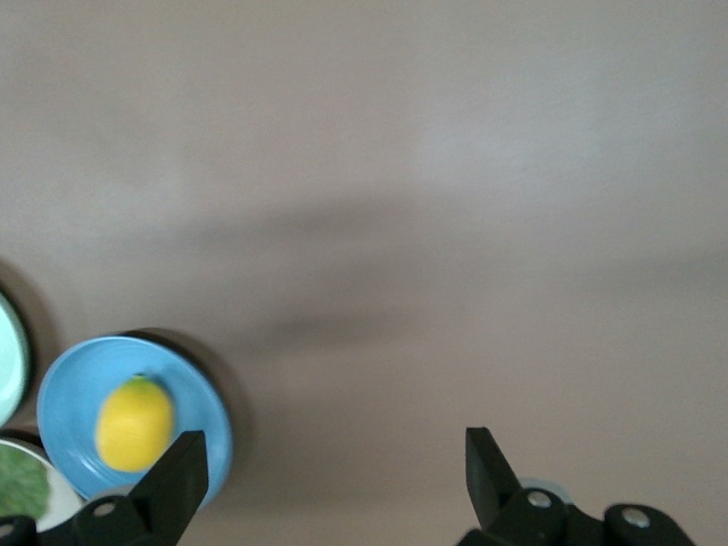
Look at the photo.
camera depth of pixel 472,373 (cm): 39.6
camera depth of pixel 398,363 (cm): 40.4
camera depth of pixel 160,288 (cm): 41.8
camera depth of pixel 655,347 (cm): 37.1
